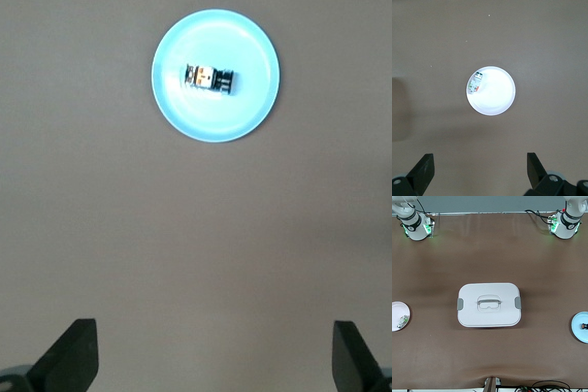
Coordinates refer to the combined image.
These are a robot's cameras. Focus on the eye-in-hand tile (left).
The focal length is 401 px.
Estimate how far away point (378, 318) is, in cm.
64.3
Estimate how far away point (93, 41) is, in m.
0.594
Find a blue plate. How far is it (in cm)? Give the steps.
Location: (217, 118)
Endpoints: (215, 9), (215, 141)
Apparent span = 141 - 9 = 132 px
Physical span ≈ 18.5 cm
Depth = focal length * physical span / apparent span = 401 * 18.5 / 132 = 56.2 cm
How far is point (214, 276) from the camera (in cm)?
64.8
